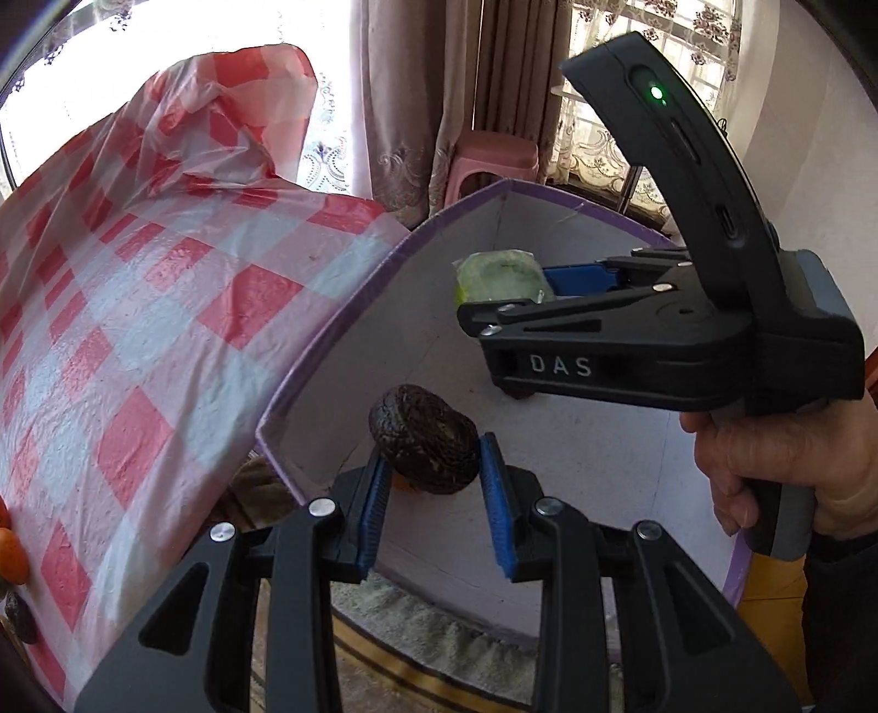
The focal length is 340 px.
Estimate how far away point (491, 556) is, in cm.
20.1
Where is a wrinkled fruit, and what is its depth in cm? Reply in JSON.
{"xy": [426, 447], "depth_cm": 10.0}
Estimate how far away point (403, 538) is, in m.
0.207
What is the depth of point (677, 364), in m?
0.066
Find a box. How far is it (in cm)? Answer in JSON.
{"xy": [341, 335], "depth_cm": 17.3}
